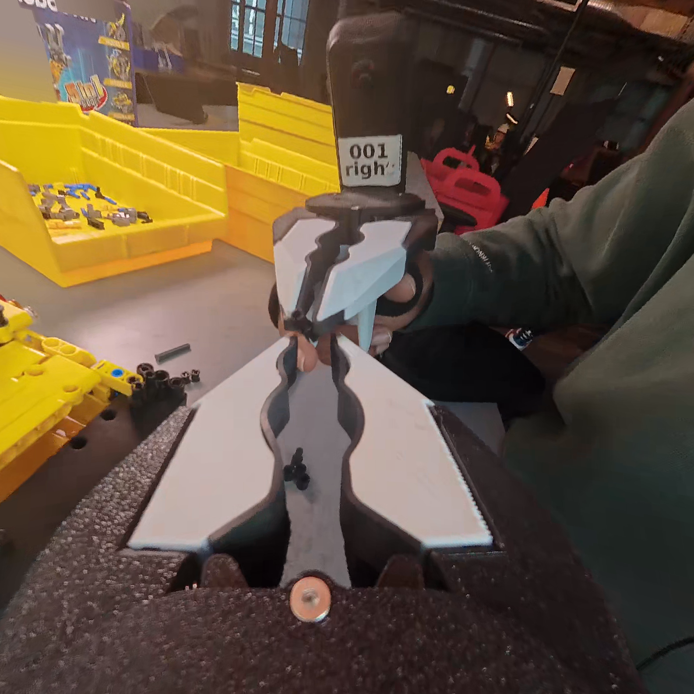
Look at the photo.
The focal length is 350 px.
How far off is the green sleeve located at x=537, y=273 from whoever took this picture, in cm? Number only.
32.8

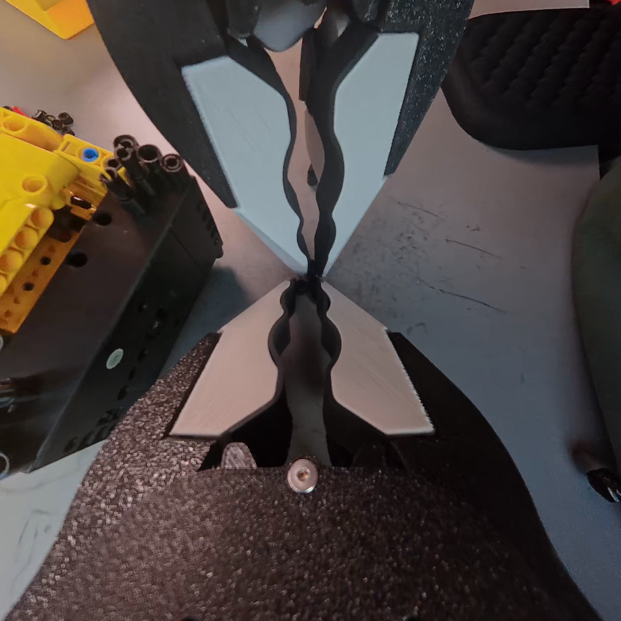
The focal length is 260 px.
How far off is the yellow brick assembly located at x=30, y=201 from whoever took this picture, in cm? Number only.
7.9

